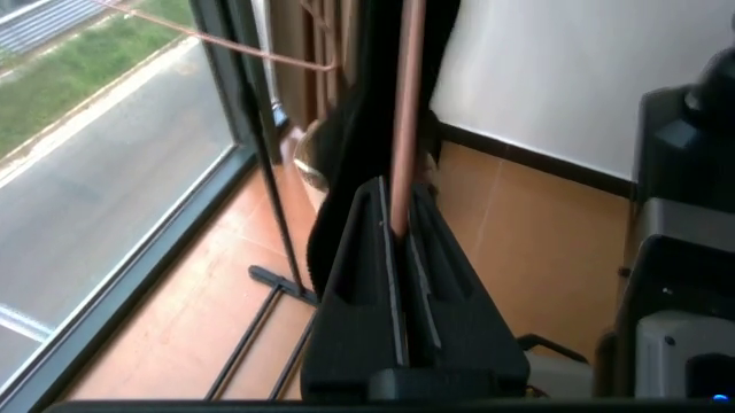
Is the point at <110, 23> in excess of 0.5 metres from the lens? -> Yes.
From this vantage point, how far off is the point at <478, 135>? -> Maybe 1.68 metres.
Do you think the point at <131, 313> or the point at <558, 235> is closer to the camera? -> The point at <131, 313>, I think.
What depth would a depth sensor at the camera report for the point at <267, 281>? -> 1.27 metres from the camera.
